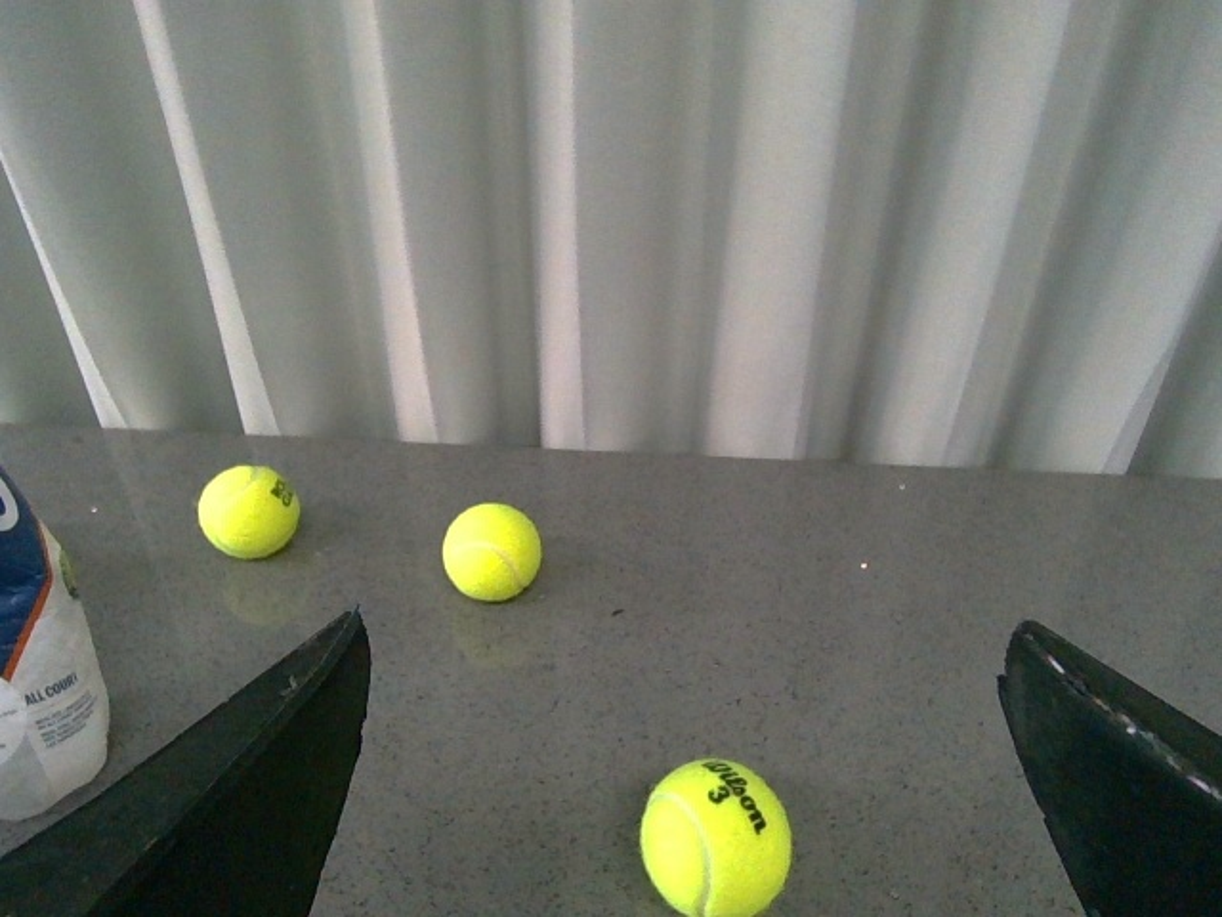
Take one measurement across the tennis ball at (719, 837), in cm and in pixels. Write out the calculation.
Real size ≈ 6.6 cm
Opposite edges: (640, 837), (791, 837)
Size in the image = 791 - 640 = 151 px
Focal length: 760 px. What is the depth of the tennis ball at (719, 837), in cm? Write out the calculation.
Distance = focal length * real size / size in the image = 760 * 6.6 / 151 = 33.2 cm
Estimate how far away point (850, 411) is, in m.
0.736
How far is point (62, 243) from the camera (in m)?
0.653
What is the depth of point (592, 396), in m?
0.706
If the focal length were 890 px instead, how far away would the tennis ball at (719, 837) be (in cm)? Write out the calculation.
Distance = focal length * real size / size in the image = 890 * 6.6 / 151 = 38.9 cm
